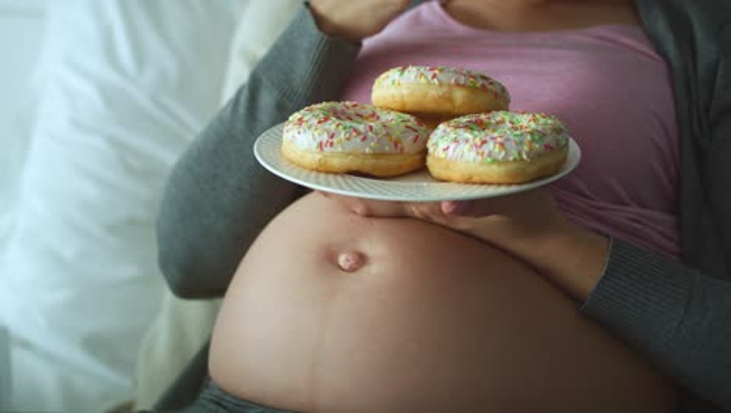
Estimate the distance from the camera to the glazed donut located at (355, 140). I need it in inches. Round it. Answer in JSON. Answer: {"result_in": 29}
From the camera, how far is the white round plate in inches? Round it. Answer in JSON. Answer: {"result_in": 28}
How far do you reckon the white round plate located at (389, 186) is from the glazed donut located at (355, 140) in inches? Round it. Answer in JSON. Answer: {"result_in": 2}
